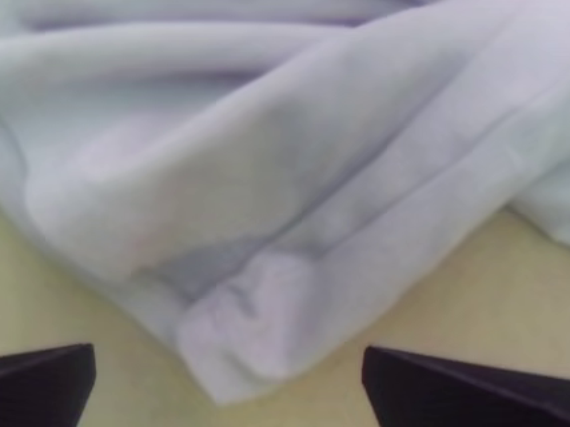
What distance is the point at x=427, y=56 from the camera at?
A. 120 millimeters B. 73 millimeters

A

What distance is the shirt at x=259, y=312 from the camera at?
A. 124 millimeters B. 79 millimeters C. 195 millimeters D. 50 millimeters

A

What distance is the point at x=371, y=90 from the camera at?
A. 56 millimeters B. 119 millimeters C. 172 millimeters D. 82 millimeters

B

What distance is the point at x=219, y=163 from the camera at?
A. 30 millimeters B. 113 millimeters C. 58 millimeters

B

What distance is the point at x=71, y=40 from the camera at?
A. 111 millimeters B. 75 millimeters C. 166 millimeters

A

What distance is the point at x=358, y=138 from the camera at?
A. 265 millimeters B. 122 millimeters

B

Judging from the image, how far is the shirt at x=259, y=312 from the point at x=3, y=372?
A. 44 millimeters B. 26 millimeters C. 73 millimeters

C

